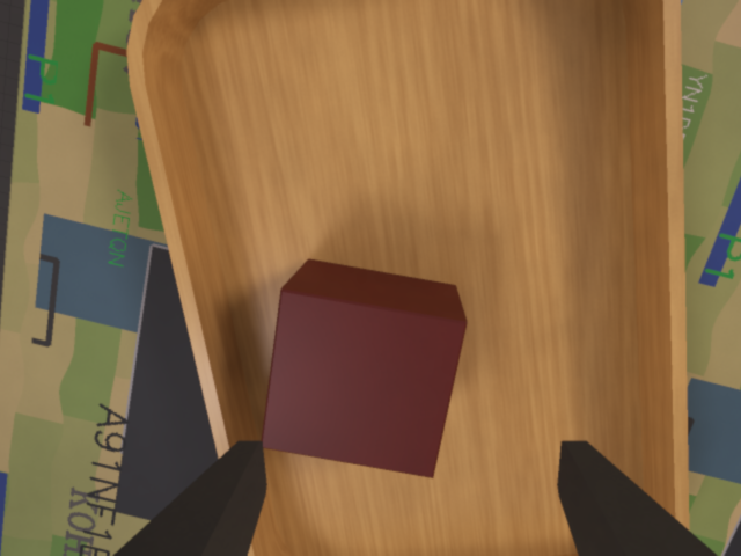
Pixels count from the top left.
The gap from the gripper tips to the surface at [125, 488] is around 21.9 cm.
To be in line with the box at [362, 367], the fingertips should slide 1.6 cm left.
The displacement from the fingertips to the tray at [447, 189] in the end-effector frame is 1.6 cm right, 3.7 cm up and 13.2 cm forward.
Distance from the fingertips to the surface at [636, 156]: 16.4 cm.
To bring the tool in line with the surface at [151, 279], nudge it left.
